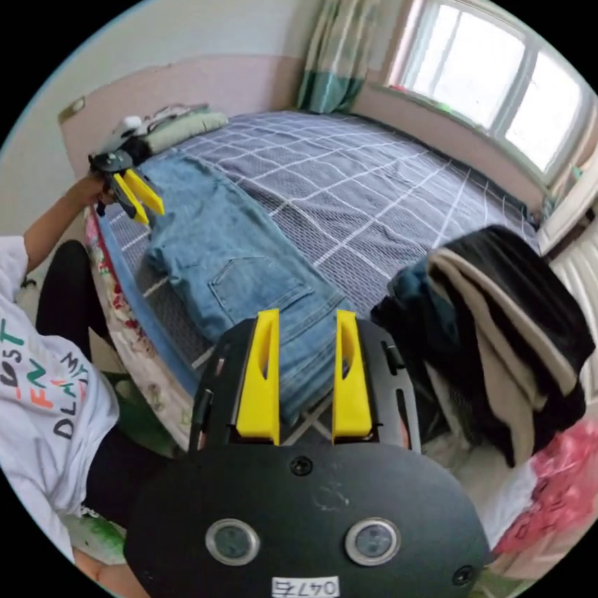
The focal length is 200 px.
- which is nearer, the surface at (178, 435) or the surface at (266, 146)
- The surface at (178, 435)
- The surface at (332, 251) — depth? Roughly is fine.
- 0.40 meters
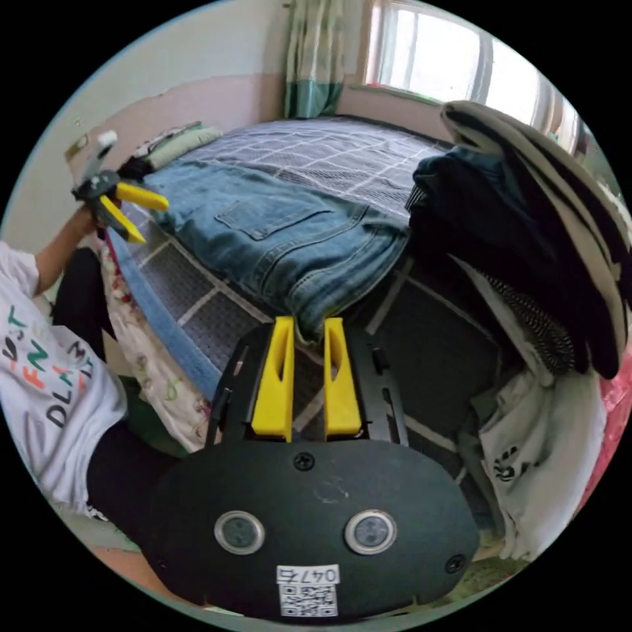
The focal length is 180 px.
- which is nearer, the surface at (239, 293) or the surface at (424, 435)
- The surface at (424, 435)
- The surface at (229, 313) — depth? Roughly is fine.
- 0.19 meters
